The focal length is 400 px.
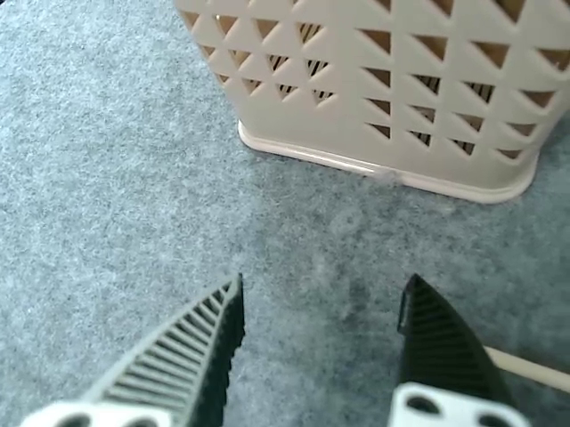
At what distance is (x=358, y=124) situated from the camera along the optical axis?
0.163 m

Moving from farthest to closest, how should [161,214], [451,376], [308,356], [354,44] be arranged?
[161,214]
[308,356]
[354,44]
[451,376]

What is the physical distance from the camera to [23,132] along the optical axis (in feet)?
0.880

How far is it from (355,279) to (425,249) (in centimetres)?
3.2

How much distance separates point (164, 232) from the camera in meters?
0.208

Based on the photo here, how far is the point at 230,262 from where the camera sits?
192mm

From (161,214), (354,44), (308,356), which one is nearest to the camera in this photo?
(354,44)

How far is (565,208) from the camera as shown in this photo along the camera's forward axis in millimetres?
165

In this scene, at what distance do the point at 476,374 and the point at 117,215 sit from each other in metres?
0.194

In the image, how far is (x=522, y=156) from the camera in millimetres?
147

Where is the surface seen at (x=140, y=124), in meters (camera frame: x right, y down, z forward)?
(-0.087, -0.055, 0.245)

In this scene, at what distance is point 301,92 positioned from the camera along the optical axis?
0.158m

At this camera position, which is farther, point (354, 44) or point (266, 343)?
point (266, 343)

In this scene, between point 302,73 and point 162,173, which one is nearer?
point 302,73

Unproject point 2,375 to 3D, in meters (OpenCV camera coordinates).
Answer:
(-0.139, 0.079, 0.198)

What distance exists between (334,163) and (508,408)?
0.139 metres

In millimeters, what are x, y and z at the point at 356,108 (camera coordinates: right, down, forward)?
(28, -41, 155)

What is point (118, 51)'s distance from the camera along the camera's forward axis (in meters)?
0.279

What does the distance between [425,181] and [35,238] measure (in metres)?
0.211

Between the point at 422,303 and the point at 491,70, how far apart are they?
69 mm

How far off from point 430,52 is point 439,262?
3.44 inches

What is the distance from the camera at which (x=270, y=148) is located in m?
0.208

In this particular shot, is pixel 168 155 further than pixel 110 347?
Yes
